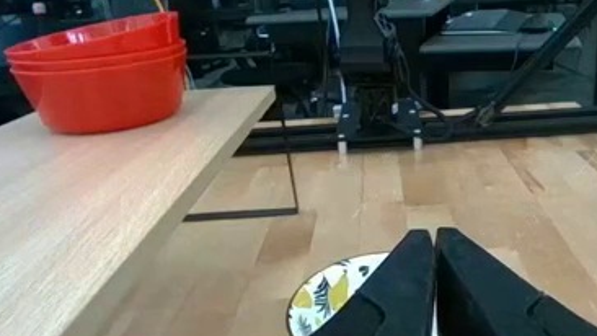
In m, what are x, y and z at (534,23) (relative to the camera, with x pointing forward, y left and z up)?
(1.337, -0.635, 0.390)

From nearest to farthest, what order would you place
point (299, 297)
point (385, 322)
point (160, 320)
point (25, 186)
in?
1. point (385, 322)
2. point (25, 186)
3. point (299, 297)
4. point (160, 320)

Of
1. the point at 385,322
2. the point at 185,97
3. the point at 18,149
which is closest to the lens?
the point at 385,322

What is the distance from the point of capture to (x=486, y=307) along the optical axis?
0.067 m

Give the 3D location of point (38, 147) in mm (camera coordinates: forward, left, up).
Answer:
(384, 171, 14)

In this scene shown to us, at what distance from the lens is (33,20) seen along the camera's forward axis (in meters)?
2.930

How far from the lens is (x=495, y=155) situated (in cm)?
67.6

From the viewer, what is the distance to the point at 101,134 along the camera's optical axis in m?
0.403

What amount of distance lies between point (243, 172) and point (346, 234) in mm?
245

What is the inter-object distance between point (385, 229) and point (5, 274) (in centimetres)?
37.2

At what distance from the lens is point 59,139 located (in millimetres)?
397

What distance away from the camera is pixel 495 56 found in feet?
3.706

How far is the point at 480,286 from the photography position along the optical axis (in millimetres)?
74

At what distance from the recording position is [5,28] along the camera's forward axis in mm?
2684

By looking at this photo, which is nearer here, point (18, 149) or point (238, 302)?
point (18, 149)

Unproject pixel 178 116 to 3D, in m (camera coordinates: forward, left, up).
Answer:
(0.428, 0.090, 0.040)

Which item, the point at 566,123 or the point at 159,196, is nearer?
the point at 159,196

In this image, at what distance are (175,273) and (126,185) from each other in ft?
0.746

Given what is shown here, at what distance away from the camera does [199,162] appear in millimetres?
318

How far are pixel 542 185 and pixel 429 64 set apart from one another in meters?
0.676

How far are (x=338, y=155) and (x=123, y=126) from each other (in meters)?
0.389

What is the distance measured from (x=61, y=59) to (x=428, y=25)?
100.2 cm
